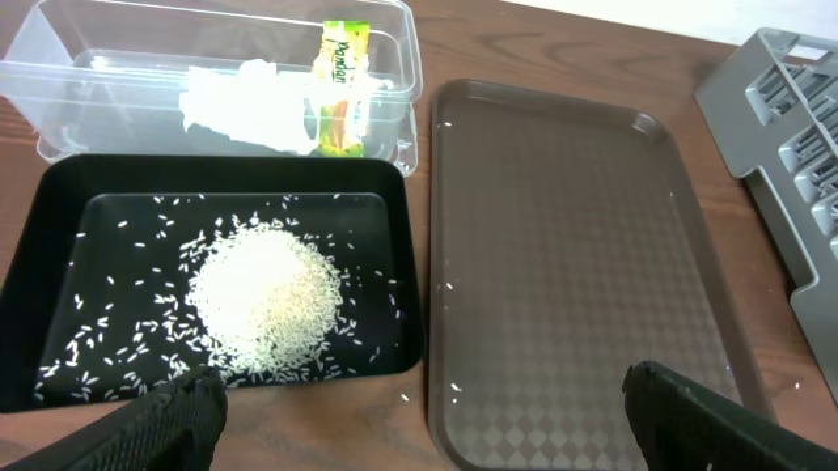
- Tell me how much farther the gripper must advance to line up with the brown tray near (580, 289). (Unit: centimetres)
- 26.7 cm forward.
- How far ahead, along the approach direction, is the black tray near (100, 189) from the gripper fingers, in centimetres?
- 25.9 cm more.
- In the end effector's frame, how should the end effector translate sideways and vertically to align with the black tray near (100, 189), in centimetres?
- Aligning the claw with the black tray near (100, 189) in the tool frame takes 26.7 cm to the left and 4.6 cm down.
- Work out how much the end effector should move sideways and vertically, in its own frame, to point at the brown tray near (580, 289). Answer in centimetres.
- Move 14.9 cm to the right and 14.9 cm down.
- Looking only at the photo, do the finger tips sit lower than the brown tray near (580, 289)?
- Yes.
